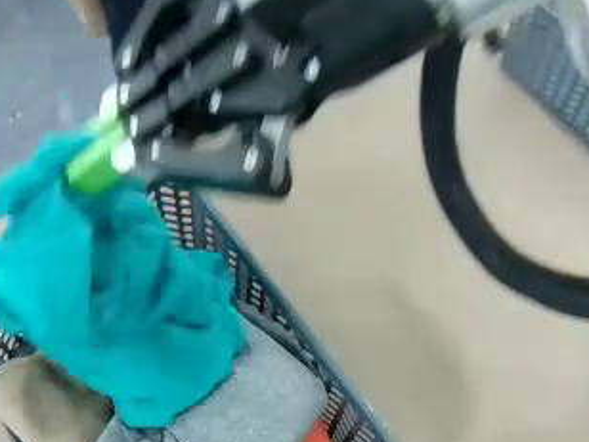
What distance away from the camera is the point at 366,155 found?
28.70 inches

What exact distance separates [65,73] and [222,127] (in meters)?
1.836

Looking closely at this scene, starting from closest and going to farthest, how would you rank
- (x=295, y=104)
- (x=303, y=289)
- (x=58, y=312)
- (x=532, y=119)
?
(x=295, y=104) → (x=58, y=312) → (x=303, y=289) → (x=532, y=119)

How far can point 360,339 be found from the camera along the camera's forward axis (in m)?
0.616

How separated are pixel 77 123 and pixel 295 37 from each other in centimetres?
171.0

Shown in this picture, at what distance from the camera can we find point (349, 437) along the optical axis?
494 millimetres

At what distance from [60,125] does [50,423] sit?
1.554 m

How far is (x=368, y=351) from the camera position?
2.004ft

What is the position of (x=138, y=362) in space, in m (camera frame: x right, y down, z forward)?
(-0.091, 0.083, 0.395)

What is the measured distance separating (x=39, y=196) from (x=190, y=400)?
0.562 ft

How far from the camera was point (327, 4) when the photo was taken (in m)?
0.250

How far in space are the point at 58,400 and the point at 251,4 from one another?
30.9cm

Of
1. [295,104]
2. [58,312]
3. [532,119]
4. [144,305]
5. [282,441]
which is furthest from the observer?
[532,119]

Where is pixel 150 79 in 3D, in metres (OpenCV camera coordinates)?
(-0.060, -0.061, 0.290)

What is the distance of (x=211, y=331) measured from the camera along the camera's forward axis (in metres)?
0.437

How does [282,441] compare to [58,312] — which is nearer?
[58,312]

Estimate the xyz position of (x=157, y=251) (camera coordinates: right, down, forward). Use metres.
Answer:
(-0.076, 0.017, 0.383)

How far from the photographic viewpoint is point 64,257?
0.307 meters

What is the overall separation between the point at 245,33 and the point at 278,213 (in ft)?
1.403

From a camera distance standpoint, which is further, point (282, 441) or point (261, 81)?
point (282, 441)

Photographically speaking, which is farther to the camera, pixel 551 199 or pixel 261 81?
pixel 551 199

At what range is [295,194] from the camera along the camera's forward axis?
698 millimetres

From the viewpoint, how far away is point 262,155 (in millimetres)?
272
